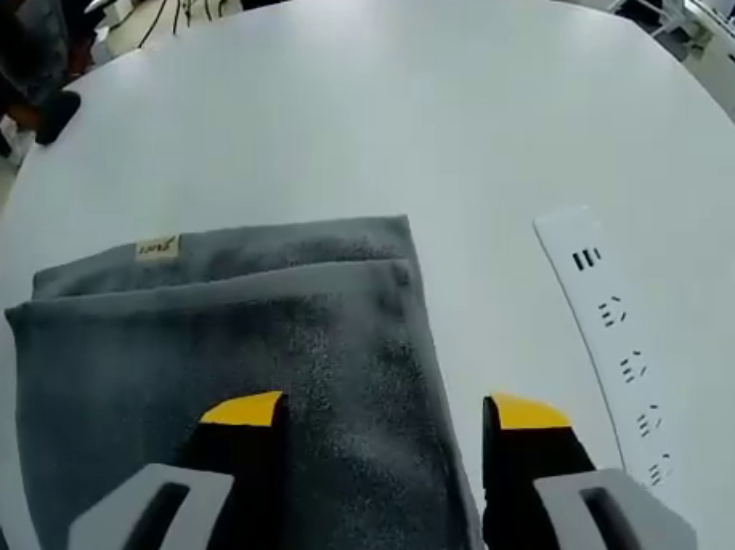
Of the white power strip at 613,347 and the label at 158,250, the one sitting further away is the label.
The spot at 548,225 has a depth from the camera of 8.2 inches.
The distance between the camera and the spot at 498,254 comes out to 7.9 inches.
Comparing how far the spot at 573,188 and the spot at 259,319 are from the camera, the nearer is the spot at 259,319.
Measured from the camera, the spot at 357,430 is 6.2 inches away.
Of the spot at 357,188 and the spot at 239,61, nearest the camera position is the spot at 357,188.
